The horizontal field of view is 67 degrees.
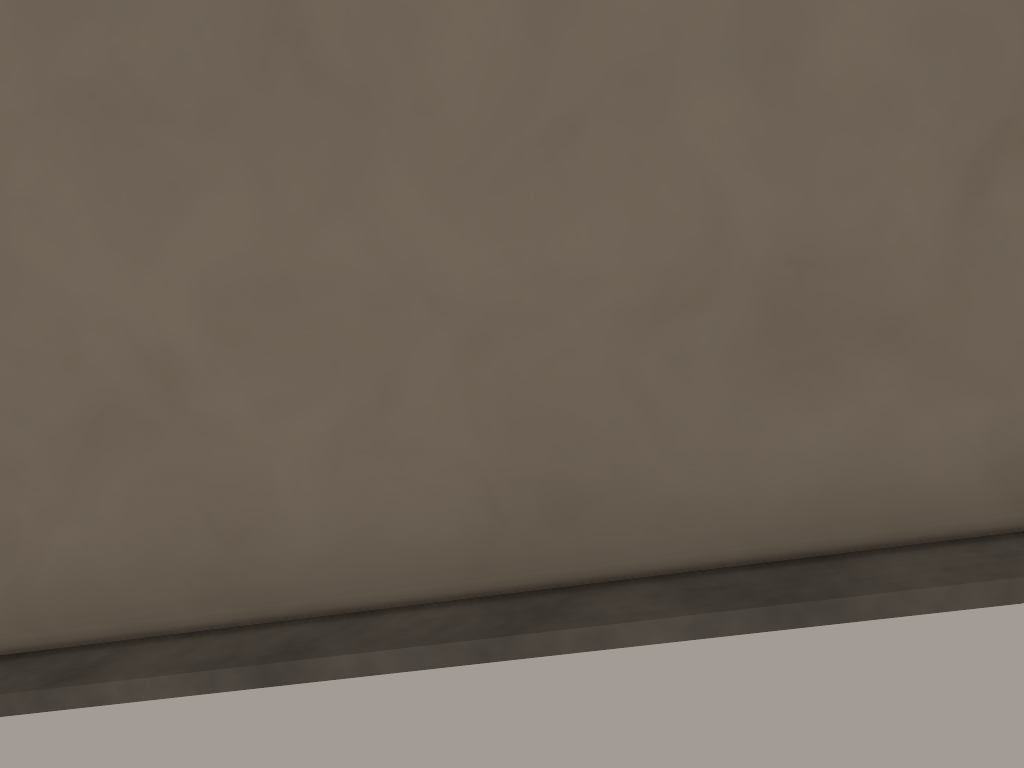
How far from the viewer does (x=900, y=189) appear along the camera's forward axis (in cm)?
149.0

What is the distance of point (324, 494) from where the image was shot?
5.551ft

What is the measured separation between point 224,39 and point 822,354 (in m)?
1.37

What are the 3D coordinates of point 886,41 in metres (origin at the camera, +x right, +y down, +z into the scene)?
(0.709, -0.648, 1.453)

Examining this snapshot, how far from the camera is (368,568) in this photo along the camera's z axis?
5.606ft

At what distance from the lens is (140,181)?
1624 millimetres

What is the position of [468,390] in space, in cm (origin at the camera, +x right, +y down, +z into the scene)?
(-9.2, 1.4, 162.8)

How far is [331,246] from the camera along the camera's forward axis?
5.275ft

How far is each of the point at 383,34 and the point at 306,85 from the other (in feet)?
0.61

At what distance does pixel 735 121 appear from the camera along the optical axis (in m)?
1.50

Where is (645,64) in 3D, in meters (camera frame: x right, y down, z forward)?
(0.260, -0.623, 1.498)

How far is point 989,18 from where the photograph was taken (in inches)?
56.37

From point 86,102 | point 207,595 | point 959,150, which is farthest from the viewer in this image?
point 207,595

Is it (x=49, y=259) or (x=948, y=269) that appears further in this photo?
(x=49, y=259)

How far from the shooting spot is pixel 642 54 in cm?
149.6

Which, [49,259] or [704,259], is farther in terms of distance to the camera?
[49,259]

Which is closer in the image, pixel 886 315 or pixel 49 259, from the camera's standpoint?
pixel 886 315

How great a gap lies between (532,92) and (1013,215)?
0.96m

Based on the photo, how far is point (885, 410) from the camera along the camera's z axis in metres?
1.56

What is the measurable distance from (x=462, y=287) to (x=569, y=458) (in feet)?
1.39

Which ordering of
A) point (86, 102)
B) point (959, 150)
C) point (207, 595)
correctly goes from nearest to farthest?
1. point (959, 150)
2. point (86, 102)
3. point (207, 595)

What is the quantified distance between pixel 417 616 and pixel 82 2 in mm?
1454

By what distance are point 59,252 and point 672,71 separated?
1343 millimetres
